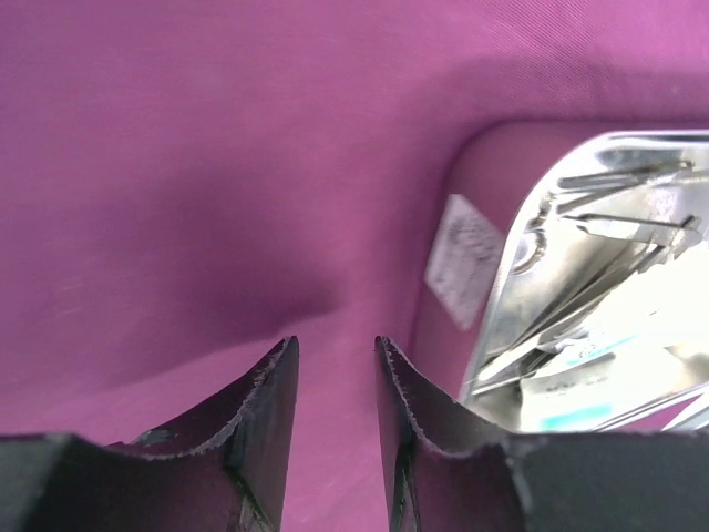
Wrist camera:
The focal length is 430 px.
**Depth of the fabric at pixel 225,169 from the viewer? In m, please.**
0.118

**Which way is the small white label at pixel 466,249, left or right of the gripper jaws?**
right

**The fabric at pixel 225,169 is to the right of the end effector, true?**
no

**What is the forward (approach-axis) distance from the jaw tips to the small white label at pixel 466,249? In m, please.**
0.019

